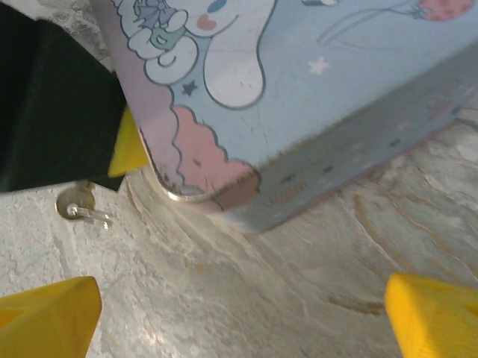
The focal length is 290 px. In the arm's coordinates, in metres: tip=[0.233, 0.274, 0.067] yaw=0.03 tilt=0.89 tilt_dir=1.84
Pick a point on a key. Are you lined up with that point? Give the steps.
Key: at (77, 206)
Going straight down, the gripper lands at: (274, 294)
Gap right in the picture ≈ -0.083 m
Gap up in the picture ≈ 0.040 m
Picture right, in the arm's axes = (cos(yaw), sin(yaw)) = (cos(0.03), sin(0.03)) = (1.000, 0.030)
Picture up, in the arm's axes = (-sin(yaw), cos(yaw)) = (-0.030, 1.000)
Move = gap right · picture right + gap up · picture up = -0.083 · (1.000, 0.030) + 0.040 · (-0.030, 1.000) = (-0.084, 0.038) m
New position = tip + move = (0.233, 0.274) + (-0.084, 0.038) = (0.149, 0.312) m
Distance to move = √((-0.084)² + 0.038²) = 0.092 m
Lined up (within 0.02 m)? 0.092 ≥ 0.02, so no
